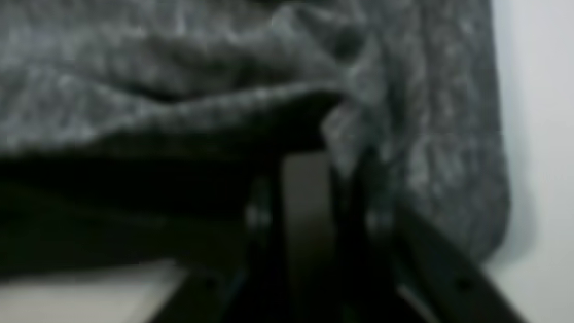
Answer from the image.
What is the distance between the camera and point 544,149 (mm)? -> 136 millimeters
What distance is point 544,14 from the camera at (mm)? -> 147 millimeters
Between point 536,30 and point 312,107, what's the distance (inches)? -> 2.6 inches
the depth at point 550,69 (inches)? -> 5.6 inches
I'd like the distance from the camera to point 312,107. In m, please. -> 0.124 meters
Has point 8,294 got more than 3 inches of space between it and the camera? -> yes
